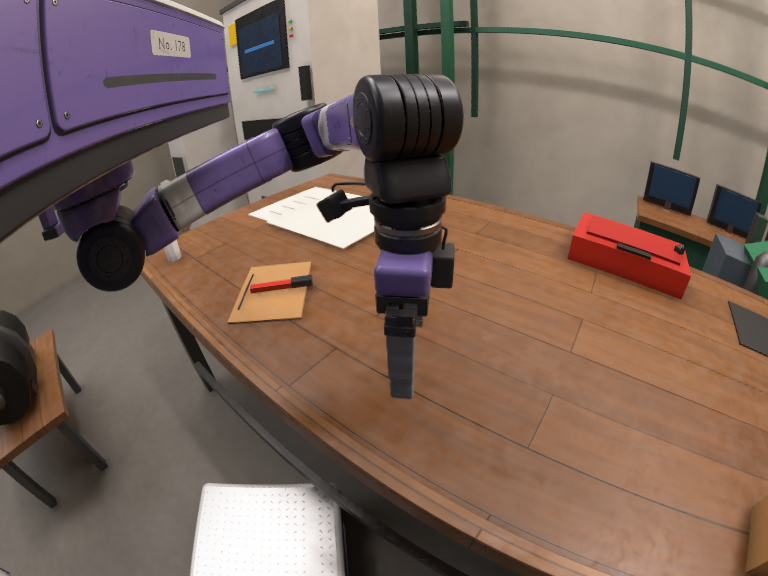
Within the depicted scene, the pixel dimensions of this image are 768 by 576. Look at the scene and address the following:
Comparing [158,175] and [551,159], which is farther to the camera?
[158,175]

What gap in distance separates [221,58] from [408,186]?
1.088 feet

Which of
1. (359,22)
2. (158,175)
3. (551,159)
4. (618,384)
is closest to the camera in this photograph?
(618,384)

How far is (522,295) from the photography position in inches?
34.55

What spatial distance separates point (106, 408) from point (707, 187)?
15.202 feet

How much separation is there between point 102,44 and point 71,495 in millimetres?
1981

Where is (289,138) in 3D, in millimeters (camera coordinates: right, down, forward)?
(-151, -238, 504)

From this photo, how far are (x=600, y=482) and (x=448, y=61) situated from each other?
292.8 centimetres

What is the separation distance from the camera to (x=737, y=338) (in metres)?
0.633

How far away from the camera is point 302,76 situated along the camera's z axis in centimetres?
176.1

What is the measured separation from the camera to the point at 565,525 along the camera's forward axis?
0.385 meters

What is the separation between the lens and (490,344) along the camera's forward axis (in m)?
0.733

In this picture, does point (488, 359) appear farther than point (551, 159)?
No

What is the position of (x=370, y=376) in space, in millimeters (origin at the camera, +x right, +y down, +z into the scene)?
(-27, 177, 677)

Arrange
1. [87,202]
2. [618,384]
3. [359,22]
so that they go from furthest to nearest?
[359,22] > [618,384] > [87,202]

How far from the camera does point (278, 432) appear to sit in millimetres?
1433

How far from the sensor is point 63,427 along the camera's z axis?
3.138ft

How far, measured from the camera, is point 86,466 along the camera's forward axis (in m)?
1.136

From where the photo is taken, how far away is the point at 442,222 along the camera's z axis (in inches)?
50.71

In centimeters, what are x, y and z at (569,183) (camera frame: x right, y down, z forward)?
(173.4, -97.7, 282.5)

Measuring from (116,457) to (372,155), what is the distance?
189.3 cm

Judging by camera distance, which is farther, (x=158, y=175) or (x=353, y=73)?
(x=158, y=175)

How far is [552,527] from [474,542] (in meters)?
0.122
